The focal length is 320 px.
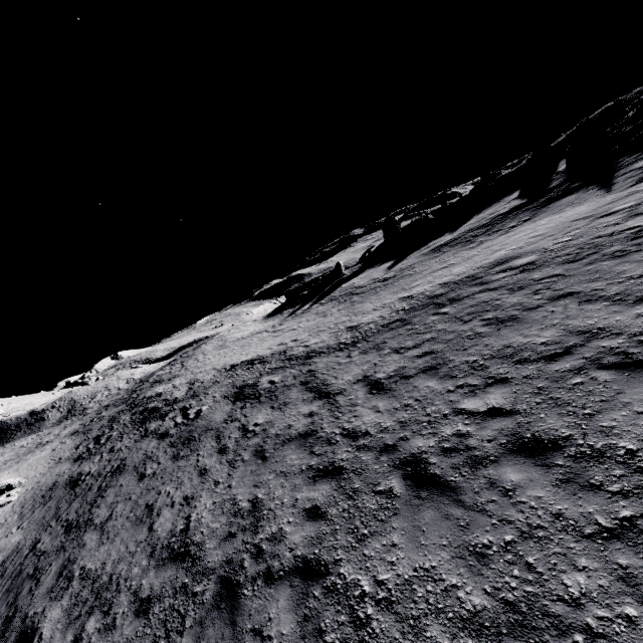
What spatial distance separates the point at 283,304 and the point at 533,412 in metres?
39.8

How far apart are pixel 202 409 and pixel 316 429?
9.84 m

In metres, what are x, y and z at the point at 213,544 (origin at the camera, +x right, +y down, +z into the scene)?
(-2.46, 5.06, 7.32)

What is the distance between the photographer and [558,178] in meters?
26.7

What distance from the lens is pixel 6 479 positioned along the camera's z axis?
18.9 m

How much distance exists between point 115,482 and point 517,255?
20.3 m

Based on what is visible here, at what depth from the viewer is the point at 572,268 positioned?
1034 cm

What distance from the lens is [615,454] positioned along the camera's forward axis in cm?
438

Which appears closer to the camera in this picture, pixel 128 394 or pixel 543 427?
pixel 543 427

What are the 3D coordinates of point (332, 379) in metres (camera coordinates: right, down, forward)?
(0.41, 2.24, 12.45)

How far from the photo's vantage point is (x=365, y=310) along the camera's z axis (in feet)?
69.2

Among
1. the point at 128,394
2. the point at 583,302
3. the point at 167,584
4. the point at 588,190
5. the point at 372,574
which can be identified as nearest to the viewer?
the point at 372,574

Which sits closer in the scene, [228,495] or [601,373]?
[601,373]

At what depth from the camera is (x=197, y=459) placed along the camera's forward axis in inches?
466

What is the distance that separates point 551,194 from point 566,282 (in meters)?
18.0

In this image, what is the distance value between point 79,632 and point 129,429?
13.9m

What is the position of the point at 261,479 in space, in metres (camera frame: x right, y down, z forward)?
(-1.59, 4.22, 8.57)

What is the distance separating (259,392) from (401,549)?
1122cm

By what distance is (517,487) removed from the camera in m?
4.69

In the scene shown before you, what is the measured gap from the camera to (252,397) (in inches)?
595

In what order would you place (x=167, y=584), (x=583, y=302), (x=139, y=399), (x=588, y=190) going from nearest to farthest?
1. (x=167, y=584)
2. (x=583, y=302)
3. (x=588, y=190)
4. (x=139, y=399)

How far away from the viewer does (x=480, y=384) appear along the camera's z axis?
733cm
